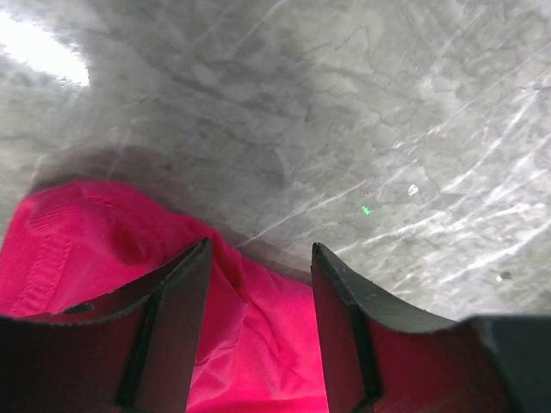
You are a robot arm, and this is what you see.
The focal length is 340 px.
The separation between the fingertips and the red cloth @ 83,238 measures 7.0 centimetres.
